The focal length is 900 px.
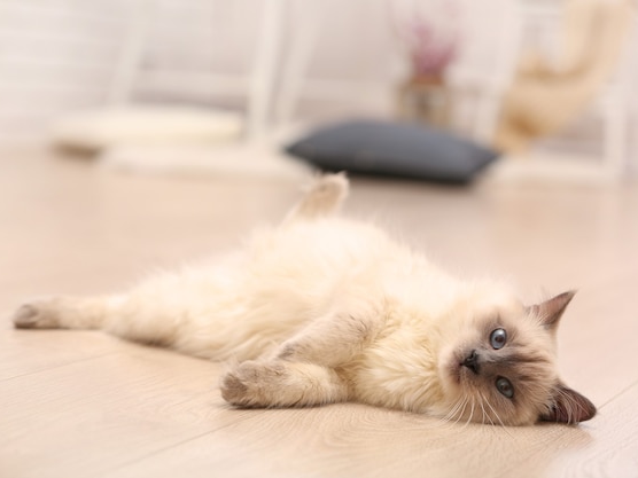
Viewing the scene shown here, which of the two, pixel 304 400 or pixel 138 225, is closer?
pixel 304 400

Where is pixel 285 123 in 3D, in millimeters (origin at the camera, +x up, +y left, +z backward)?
(677, 198, -5272)

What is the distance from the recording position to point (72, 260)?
6.54 ft

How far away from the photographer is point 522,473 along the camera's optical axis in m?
1.02

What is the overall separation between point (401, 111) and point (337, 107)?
37.2 inches

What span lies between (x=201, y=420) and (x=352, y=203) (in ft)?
6.54

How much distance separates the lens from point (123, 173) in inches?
141

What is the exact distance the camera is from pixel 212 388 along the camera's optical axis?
1.22m

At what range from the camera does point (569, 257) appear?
243 cm

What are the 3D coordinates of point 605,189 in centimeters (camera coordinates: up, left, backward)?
(23, -131, -410)

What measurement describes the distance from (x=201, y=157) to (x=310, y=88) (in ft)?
6.61

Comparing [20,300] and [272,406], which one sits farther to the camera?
[20,300]

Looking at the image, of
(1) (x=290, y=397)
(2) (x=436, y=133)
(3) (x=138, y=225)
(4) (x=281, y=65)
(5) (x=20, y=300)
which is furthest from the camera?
(4) (x=281, y=65)

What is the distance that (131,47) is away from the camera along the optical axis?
193 inches

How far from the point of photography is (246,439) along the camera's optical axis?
41.1 inches

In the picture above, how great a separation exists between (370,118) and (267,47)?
0.69 m

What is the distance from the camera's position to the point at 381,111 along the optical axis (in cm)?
575

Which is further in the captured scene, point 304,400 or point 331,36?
point 331,36

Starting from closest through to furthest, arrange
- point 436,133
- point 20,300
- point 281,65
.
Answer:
point 20,300, point 436,133, point 281,65

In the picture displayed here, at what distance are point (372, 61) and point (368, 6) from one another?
357 millimetres

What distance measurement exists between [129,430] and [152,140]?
3.20 meters

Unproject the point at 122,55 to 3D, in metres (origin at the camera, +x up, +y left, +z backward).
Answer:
(1.03, 1.11, -5.08)

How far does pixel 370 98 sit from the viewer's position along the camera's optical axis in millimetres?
5750
